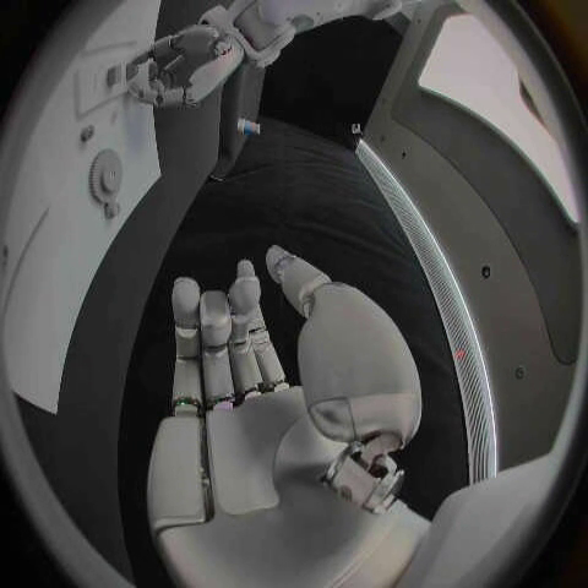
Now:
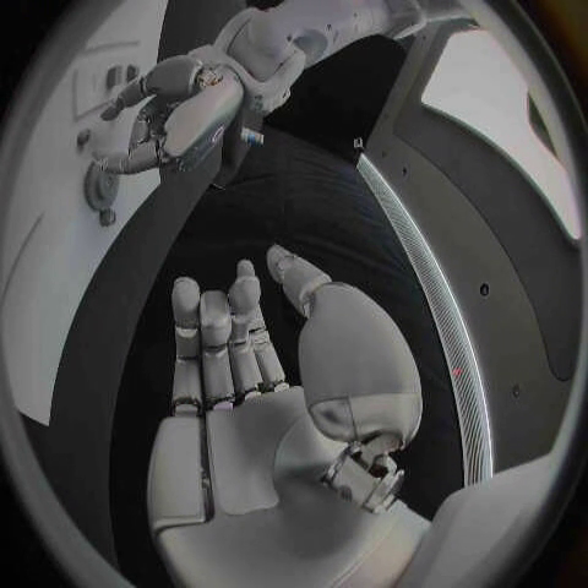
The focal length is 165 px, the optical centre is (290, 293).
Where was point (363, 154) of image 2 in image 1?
[361, 140]
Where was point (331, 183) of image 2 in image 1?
[329, 169]
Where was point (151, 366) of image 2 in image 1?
[157, 357]
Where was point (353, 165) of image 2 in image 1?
[352, 151]
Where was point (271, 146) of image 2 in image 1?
[268, 136]
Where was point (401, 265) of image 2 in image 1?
[402, 249]
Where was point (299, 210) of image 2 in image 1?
[298, 197]
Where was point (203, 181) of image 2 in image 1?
[202, 174]
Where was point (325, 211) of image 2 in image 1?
[324, 197]
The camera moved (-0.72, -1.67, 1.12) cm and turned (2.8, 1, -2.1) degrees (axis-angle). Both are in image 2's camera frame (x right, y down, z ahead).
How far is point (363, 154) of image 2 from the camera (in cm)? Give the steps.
Match in image 1: (361, 140)
Lens distortion: too large to triangulate
Estimated depth ≈ 234.1 cm
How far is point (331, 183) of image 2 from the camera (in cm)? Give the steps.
Match in image 1: (329, 169)
Lens distortion: too large to triangulate
Estimated depth ≈ 163.6 cm
